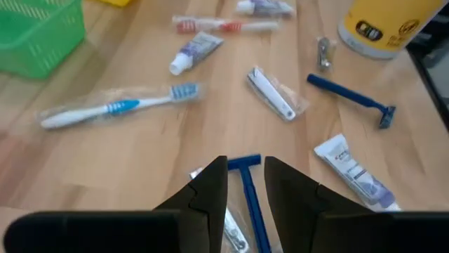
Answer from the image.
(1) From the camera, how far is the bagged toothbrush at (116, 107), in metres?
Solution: Roughly 0.23 metres
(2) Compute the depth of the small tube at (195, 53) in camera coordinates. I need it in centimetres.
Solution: Roughly 29 centimetres
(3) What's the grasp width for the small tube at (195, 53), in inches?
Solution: Roughly 1 inch
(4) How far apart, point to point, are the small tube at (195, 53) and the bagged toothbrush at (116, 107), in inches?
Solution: Roughly 5 inches
